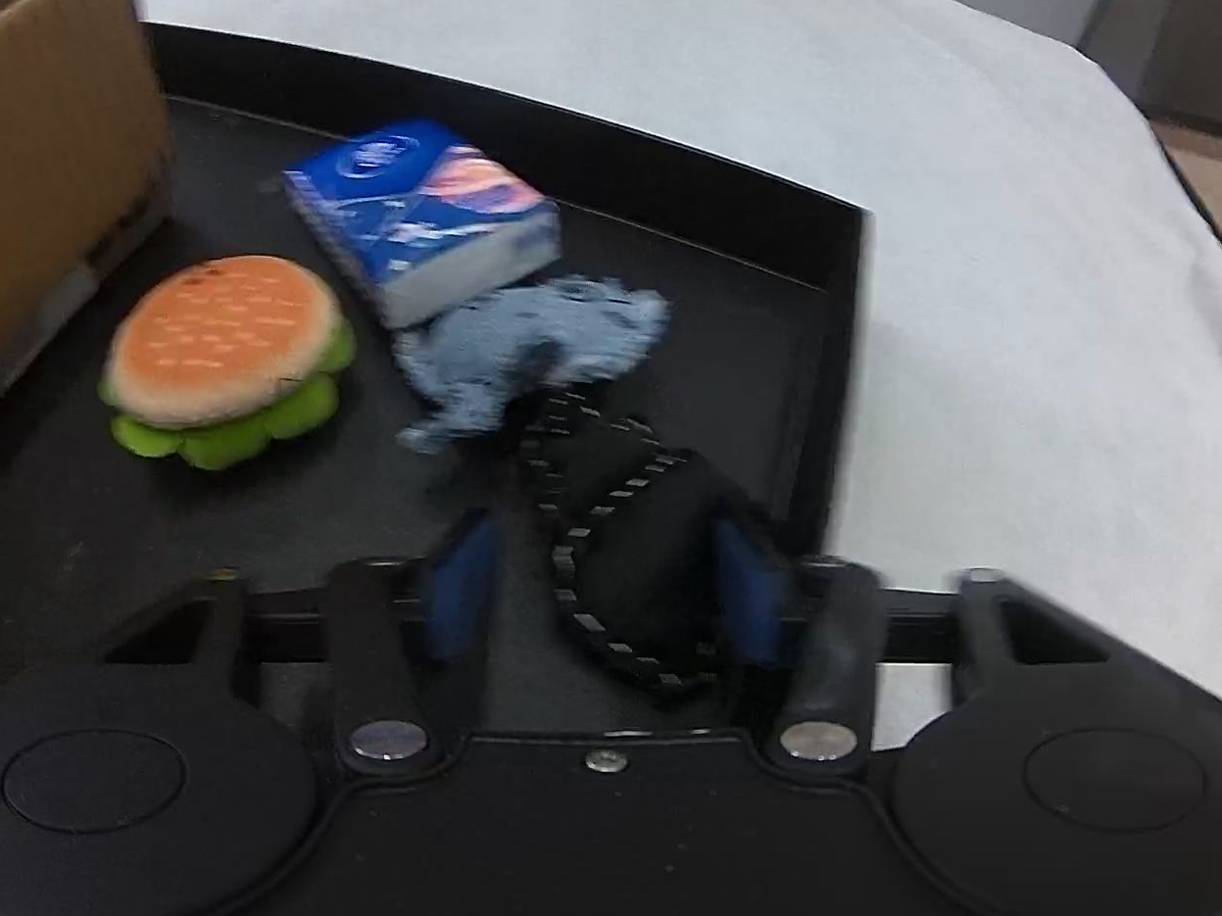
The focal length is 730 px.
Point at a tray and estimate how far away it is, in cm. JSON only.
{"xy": [730, 256], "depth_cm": 23.8}
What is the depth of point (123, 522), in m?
0.148
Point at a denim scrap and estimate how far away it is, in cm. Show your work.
Pixel: (526, 352)
Edge pixels: (419, 394), (654, 290)
Apparent span = sqrt((654 - 419)^2 + (394 - 290)^2) = 257 px
Real span: about 6.5 cm
Distance from the camera = focal length * real span / apparent span = 730 * 6.5 / 257 = 18.5 cm
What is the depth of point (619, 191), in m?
0.240
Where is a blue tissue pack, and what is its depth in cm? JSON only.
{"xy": [426, 219], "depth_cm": 18.6}
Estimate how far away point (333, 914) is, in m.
0.036
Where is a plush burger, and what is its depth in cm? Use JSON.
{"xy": [226, 356], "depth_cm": 15.1}
